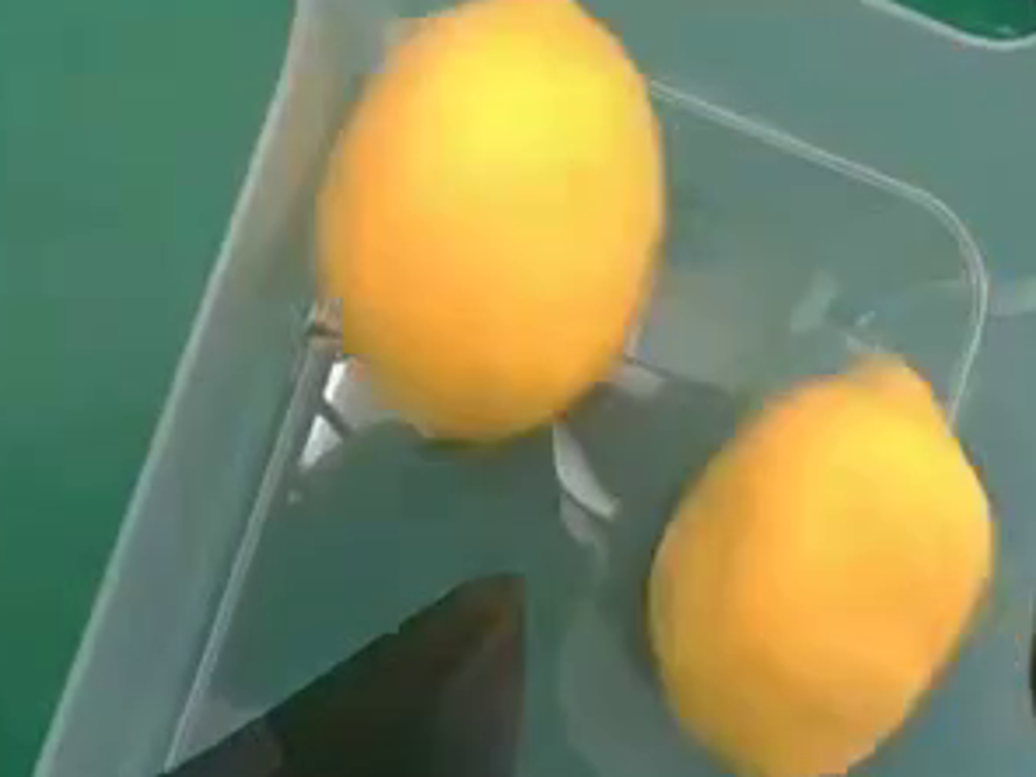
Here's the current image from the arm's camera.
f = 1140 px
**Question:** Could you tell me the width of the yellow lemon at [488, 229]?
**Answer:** 56 millimetres

